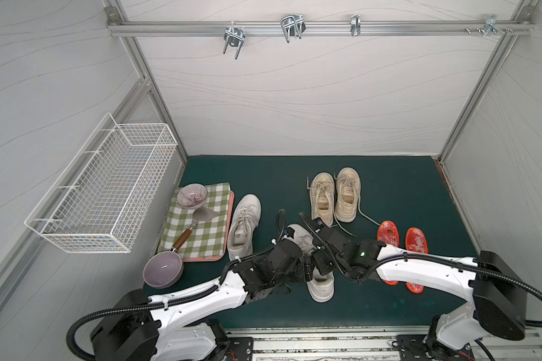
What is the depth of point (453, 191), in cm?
117.1
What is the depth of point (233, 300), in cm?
54.9
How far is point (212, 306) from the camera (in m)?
0.503
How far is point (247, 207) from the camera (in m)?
0.984
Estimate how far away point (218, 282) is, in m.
0.524
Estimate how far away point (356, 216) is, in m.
1.034
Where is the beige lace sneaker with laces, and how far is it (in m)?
(348, 186), 1.052 m
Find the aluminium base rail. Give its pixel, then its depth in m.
(279, 351), 0.765 m
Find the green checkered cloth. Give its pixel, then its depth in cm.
(208, 239), 96.6 cm
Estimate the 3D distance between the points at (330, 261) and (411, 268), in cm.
18.9
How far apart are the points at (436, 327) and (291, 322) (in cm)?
39.4
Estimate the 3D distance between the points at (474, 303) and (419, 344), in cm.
42.5
